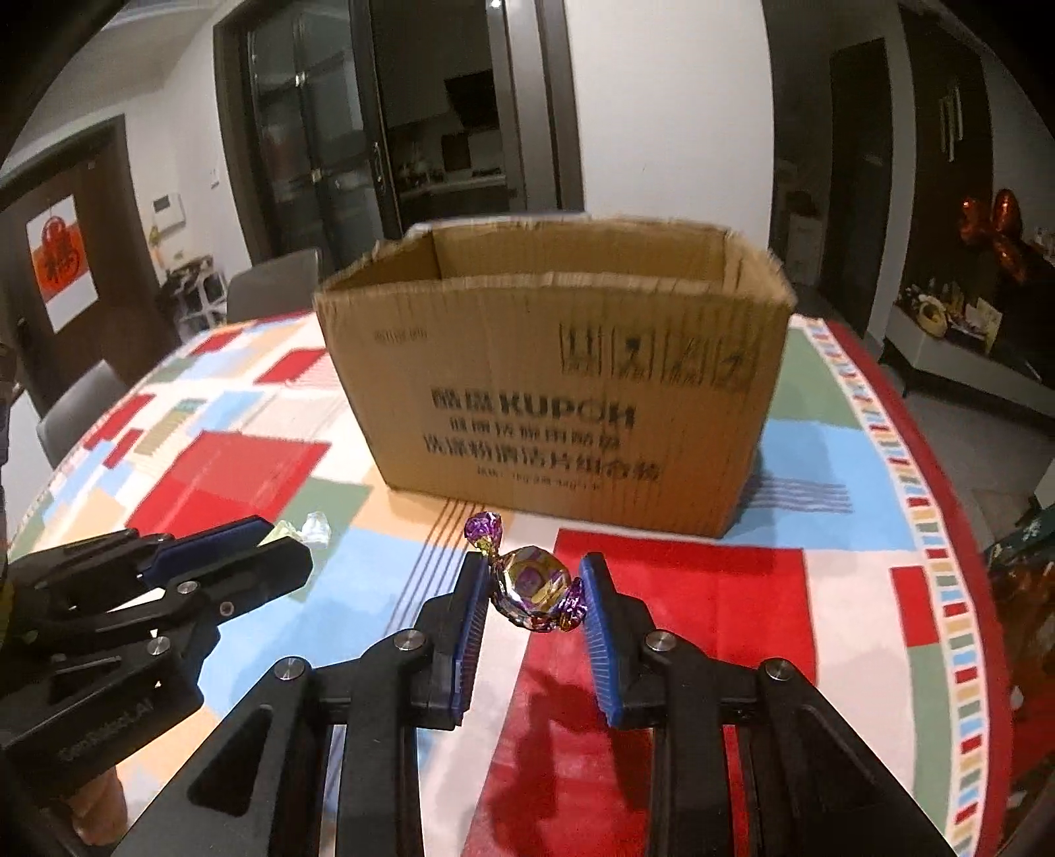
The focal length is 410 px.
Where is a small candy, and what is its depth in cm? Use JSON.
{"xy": [536, 593], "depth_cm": 11.3}
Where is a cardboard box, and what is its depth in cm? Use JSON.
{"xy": [580, 367], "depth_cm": 16.9}
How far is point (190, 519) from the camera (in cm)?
27.7
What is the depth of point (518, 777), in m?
0.140
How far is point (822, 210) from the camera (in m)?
2.134
